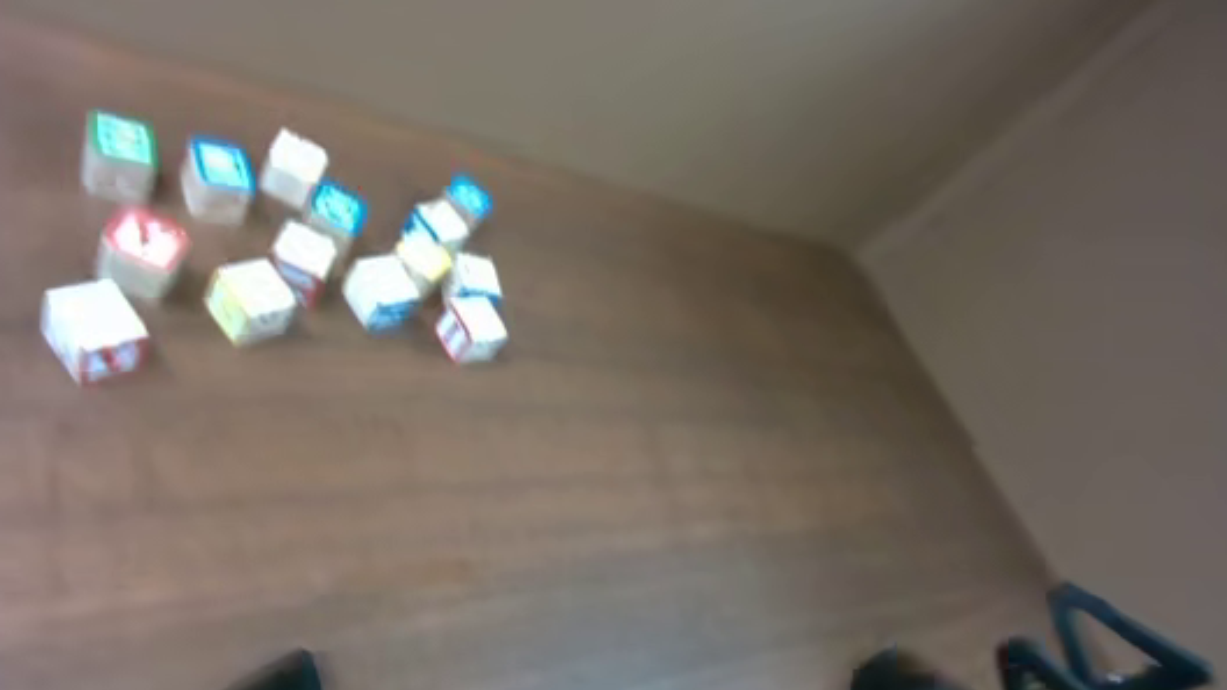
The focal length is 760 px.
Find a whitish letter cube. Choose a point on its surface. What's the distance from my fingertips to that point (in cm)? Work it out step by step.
Where the fingertips would meet: pixel (595, 687), depth ≈ 9.5 cm
Whitish letter cube: pixel (91, 324), depth ≈ 34.0 cm
Ahead = object depth − fingertip depth = 34.0 − 9.5 = 24.5 cm
Right of the fingertips ≈ -23.1 cm
Down from the fingertips ≈ -7.7 cm
Total distance = √(ahead² + right² + down²) = √(24.5² + (-23.1)² + (-7.7)²) = 34.5 cm
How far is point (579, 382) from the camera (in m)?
0.563
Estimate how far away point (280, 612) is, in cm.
34.7
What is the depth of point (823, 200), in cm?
91.7
